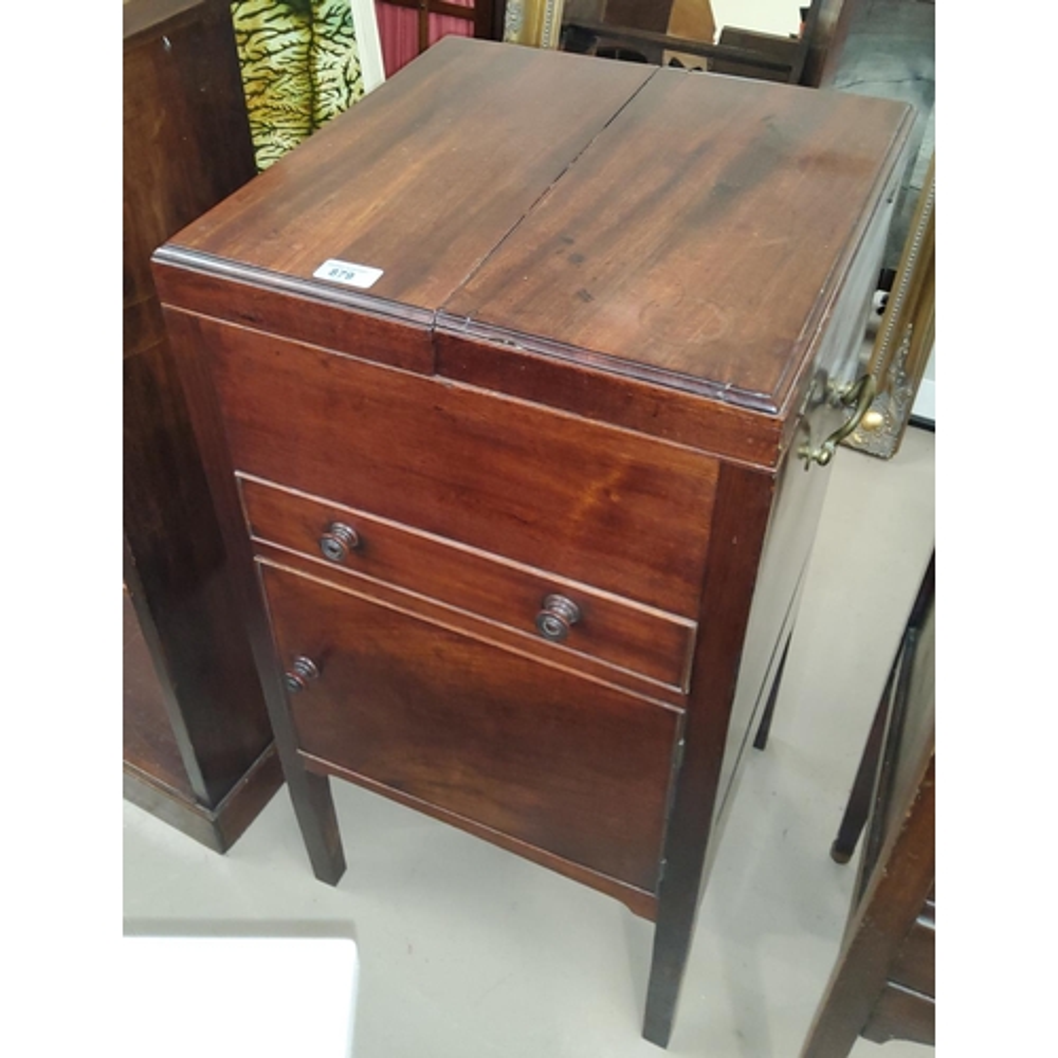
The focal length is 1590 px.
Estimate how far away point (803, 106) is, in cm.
134.6
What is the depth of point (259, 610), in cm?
140.1
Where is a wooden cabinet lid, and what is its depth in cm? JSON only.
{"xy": [576, 210], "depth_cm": 121.1}
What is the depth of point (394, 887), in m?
1.767
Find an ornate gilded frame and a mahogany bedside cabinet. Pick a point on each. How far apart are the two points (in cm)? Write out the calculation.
Ornate gilded frame: pixel (904, 335), depth ~ 228.5 cm
Mahogany bedside cabinet: pixel (536, 445), depth ~ 113.5 cm
Difference across the image ~ 57.7 cm
Depth difference = 228.5 - 113.5 = 115.0 cm
Straight-line distance = sqrt(difference across the image**2 + depth difference**2) = sqrt(57.7**2 + 115.0**2) = 128.7 cm
